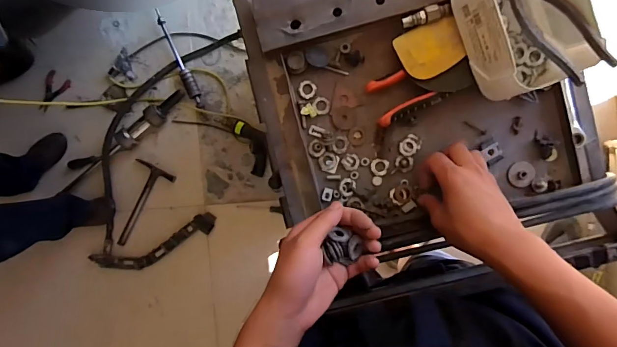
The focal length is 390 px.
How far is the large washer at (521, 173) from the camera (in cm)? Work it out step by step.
Edge pixels: (507, 174), (535, 174)
Actual span ≈ 3.5 cm
Span in the image = 535 − 507 = 28 px
Depth = focal length × actual span ÷ span in the image = 390 × 3.5 ÷ 28 = 48.8 cm
